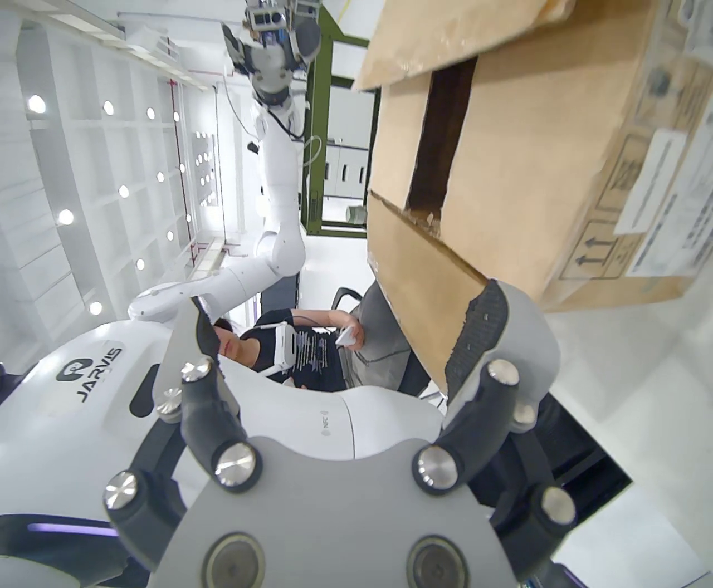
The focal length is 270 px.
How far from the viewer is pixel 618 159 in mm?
96

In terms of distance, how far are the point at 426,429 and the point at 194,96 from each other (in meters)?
8.246

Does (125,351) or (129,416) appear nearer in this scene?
(129,416)

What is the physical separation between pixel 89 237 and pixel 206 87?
14.555 feet

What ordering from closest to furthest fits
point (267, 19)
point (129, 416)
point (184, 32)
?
point (129, 416) → point (267, 19) → point (184, 32)

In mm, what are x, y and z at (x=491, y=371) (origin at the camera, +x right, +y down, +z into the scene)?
(39, 24, 69)

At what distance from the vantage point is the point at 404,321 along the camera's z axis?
307 mm

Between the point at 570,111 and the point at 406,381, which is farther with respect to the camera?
the point at 406,381

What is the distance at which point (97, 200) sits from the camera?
4366 mm

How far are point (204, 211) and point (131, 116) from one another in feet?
7.939

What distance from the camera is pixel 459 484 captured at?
0.052 metres

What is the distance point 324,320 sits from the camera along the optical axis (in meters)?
1.013

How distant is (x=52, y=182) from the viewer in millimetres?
3634

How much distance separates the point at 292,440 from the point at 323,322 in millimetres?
684

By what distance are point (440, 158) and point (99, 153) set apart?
6322mm

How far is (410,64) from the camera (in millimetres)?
197

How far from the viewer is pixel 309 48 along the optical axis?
0.394 m

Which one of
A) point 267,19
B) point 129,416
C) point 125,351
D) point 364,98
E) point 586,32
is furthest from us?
point 364,98

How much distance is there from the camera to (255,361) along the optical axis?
3.084ft

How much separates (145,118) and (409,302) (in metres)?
7.501

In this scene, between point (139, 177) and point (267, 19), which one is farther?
point (139, 177)

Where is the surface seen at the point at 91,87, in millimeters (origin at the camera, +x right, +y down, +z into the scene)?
(-4241, -3294, 4075)

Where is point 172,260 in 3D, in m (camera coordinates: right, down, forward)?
(-4.100, -0.527, 6.290)
